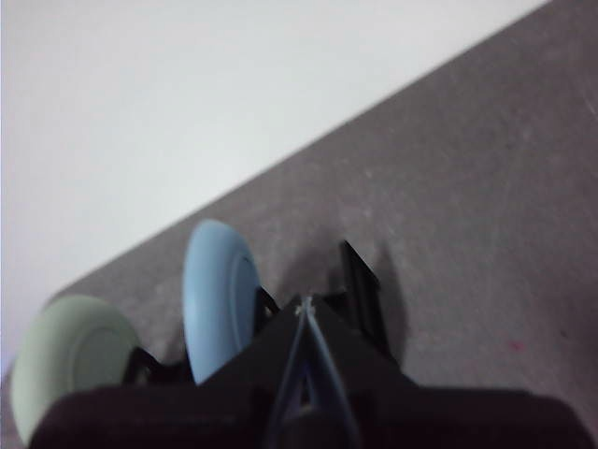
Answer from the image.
Operator: Compute the norm of the vector from the blue plate at (217, 295) to the point at (47, 352). Answer in centimeters.
Robot: It comes to 20.3 cm.
Operator: Between the point at (276, 213) and the blue plate at (217, 295), which is nearer the lens?
Robot: The blue plate at (217, 295), I think.
Operator: Tell me the distance from the viewpoint to the point at (47, 352). Answer in centimeters.
Robot: It's 40.9 cm away.
Operator: Tell me the distance between the camera and the point at (131, 156). Answer in centimeters.
Robot: 81.8 cm, roughly.
